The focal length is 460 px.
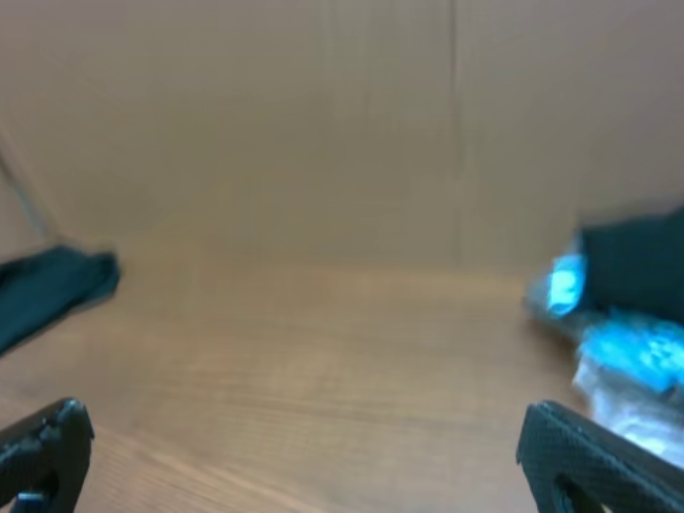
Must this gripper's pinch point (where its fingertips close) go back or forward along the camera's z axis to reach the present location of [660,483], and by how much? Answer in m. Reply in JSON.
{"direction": "back", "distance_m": 0.030}

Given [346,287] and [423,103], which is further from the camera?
[346,287]

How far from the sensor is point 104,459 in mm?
428

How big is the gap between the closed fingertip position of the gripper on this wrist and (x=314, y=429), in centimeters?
36.4

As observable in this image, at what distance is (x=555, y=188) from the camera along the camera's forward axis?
1.803 feet

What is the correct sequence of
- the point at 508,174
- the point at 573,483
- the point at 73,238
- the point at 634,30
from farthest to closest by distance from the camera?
1. the point at 73,238
2. the point at 508,174
3. the point at 634,30
4. the point at 573,483

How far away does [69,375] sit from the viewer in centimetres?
54.3

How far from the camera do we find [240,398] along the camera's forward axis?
1.575ft

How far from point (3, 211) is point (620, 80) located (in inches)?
43.04

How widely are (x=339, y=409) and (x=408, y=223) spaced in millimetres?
285

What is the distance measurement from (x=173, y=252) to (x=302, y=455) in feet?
1.691

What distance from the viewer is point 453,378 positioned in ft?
1.554

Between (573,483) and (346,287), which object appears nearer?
(573,483)

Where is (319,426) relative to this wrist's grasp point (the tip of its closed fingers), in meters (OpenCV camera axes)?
(-0.014, 0.127, 0.343)

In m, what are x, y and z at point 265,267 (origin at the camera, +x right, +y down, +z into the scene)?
(-0.121, 0.017, 0.726)

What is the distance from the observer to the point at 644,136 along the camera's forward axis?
49.0 centimetres

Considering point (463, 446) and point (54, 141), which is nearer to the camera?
point (463, 446)

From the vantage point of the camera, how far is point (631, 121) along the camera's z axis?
488 millimetres

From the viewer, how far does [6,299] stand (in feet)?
2.301

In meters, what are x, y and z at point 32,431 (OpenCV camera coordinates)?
(-0.051, 0.029, 0.072)

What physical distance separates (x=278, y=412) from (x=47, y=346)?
0.368 meters

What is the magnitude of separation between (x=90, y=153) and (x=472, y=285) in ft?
2.208

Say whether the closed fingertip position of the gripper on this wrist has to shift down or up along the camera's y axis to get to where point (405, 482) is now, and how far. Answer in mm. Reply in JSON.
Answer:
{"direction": "down", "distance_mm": 149}

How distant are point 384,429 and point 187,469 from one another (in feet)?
0.599

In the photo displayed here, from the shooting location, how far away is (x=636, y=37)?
44.9 cm

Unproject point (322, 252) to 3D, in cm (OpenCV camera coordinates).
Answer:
(-3.1, -0.6, 71.9)

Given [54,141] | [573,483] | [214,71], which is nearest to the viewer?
[573,483]
